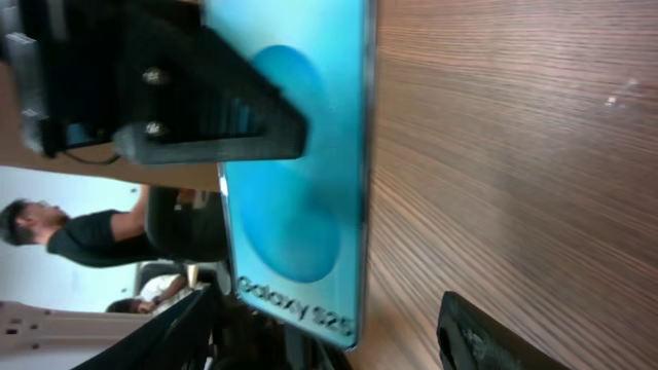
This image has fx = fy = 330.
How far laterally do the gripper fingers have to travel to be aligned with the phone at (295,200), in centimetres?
1.2 centimetres to the left
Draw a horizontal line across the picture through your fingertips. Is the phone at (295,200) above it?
yes
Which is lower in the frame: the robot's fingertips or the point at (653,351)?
the point at (653,351)
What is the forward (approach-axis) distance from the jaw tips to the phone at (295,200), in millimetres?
41 millimetres
